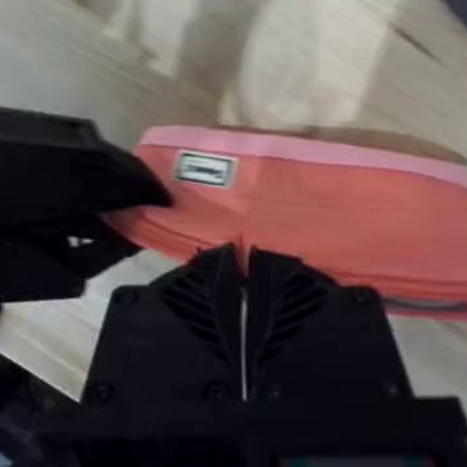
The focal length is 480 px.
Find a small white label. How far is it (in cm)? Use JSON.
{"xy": [206, 169], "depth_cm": 27.9}
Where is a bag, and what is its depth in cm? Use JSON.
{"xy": [380, 213], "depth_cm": 24.7}
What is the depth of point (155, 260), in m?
0.376
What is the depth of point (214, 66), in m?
0.293
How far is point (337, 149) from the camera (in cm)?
27.3
